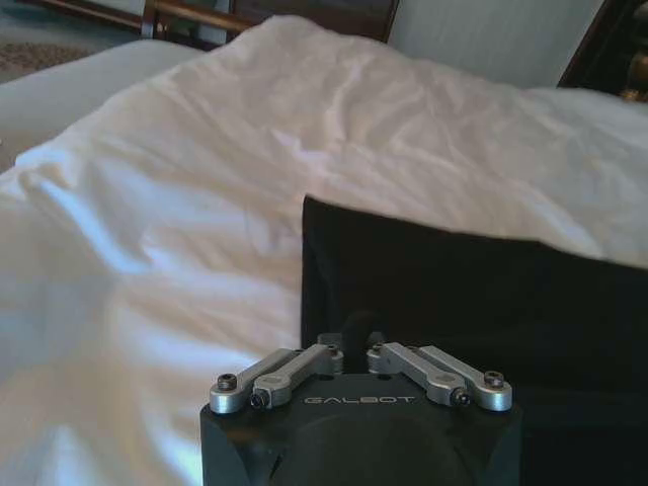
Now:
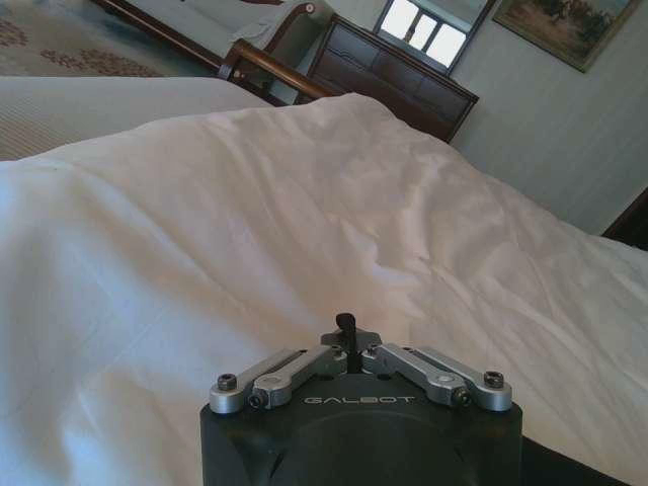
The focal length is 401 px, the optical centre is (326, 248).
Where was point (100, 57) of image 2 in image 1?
[18, 50]
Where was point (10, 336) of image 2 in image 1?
[101, 214]
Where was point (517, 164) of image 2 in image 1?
[461, 38]
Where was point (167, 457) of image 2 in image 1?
[193, 252]
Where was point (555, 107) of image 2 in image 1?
out of view
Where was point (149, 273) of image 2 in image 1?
[153, 178]
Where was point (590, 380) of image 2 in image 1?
[467, 187]
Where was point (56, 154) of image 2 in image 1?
[72, 131]
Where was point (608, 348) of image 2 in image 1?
[498, 169]
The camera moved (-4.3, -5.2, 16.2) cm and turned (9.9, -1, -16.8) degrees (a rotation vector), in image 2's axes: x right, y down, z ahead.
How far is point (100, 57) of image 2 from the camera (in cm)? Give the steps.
Match in image 1: (18, 50)
Lens distortion: small
Corrected for the turn = (18, 50) rotated by (-9.9, 1, 16.8) degrees = (107, 61)
Shift in x = 107 - 100 = 7 px, too small to triangulate
Depth ≈ 231.5 cm
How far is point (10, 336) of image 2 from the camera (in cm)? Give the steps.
Match in image 1: (101, 214)
Lens distortion: small
Corrected for the turn = (101, 214) rotated by (-9.9, 1, 16.8) degrees = (122, 221)
Shift in y = 221 - 336 = -115 px
Pixels from centre = 221 - 248 = -27 px
Depth = (focal length × move down - pixels from centre × move ahead) / shift = (401 × (-5.2) - (-27) × 16.2) / (-115) = (-2085.2 - (-437.4)) / (-115) = -1647.8 / (-115) = 14.3 cm
